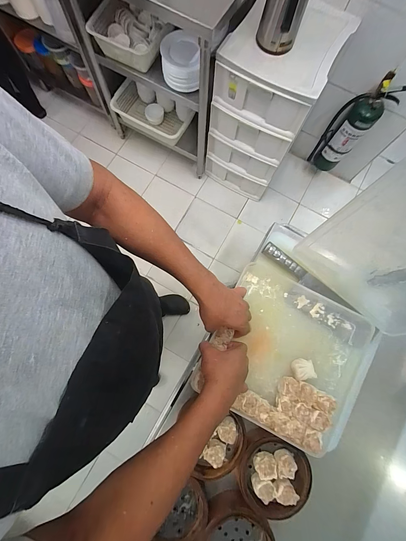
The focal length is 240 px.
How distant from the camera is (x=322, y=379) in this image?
527 millimetres

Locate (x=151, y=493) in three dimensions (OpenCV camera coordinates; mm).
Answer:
(-61, 266, 280)

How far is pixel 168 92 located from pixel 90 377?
126.5cm

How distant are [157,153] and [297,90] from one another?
951 mm

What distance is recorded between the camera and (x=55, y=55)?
1.281 meters

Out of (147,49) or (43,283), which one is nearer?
(43,283)

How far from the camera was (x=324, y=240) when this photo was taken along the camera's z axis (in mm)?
510

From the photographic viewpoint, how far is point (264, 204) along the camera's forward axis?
1.585 metres

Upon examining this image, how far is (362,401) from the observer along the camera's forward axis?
0.631m

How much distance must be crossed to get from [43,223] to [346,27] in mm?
1278

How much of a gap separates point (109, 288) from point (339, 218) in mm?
421

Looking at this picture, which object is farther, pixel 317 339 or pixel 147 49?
pixel 147 49

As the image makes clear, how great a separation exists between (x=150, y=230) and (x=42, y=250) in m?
0.193

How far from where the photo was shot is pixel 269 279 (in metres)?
0.569

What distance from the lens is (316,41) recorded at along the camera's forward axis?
938mm

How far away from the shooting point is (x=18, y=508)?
0.161 meters

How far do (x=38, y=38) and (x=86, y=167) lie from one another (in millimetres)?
1547

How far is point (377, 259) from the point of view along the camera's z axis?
1.548ft

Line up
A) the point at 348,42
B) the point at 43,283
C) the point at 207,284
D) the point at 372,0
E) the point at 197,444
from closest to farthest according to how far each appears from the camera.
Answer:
the point at 43,283
the point at 197,444
the point at 207,284
the point at 372,0
the point at 348,42

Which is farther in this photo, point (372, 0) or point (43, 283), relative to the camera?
point (372, 0)

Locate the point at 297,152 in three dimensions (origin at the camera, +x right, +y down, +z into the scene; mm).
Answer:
(595, -735, 1580)

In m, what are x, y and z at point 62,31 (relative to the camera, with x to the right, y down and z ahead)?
(-0.647, -1.092, 1.140)

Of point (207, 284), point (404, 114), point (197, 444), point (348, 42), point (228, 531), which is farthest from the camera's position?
point (404, 114)
